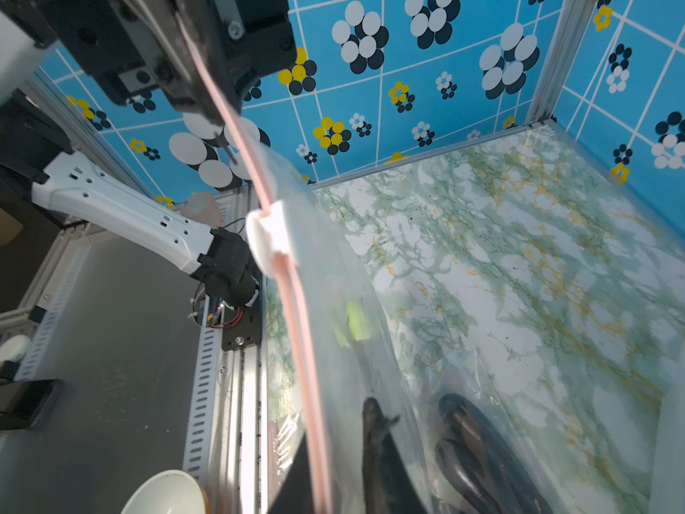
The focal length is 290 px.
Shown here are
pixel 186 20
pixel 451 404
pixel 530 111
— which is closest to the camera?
pixel 186 20

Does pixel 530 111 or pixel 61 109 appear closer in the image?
pixel 61 109

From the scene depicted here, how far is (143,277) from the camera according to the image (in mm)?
630

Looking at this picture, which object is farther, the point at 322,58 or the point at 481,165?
the point at 481,165

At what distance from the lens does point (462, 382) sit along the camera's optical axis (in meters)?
0.423

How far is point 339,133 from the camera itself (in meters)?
0.674

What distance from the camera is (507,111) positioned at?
709mm

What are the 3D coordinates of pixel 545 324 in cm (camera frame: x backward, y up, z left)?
(-45.0, -9.7, -31.1)

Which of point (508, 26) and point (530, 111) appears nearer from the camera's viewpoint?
point (508, 26)

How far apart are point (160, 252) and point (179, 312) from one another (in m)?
0.202

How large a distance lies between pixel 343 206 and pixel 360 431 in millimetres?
585

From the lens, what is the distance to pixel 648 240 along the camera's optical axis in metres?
0.499

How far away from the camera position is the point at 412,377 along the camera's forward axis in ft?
1.430

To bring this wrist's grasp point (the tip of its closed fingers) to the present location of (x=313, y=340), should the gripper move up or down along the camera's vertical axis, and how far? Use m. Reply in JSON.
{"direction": "up", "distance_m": 0.028}

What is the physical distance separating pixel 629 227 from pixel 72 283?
1.145 meters

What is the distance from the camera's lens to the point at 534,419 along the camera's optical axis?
38.8 centimetres

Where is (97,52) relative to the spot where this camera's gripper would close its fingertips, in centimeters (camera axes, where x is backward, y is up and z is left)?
(-3.2, 13.6, 11.2)

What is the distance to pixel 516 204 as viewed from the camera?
58.2 cm

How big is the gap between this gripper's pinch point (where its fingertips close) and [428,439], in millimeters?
367

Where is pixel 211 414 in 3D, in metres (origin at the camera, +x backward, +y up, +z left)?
(-0.450, -0.230, 0.206)

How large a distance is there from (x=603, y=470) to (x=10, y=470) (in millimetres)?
846

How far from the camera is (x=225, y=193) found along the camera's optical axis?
2.423 feet

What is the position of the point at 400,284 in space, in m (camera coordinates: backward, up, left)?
(-0.523, -0.045, -0.105)

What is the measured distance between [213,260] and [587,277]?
0.604 meters

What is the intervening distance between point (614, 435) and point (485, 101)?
2.083 ft

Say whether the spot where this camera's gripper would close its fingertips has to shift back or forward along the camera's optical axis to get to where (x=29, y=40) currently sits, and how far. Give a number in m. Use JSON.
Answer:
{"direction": "forward", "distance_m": 0.106}

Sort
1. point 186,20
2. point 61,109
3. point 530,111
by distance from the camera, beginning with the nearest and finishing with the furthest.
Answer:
1. point 186,20
2. point 61,109
3. point 530,111
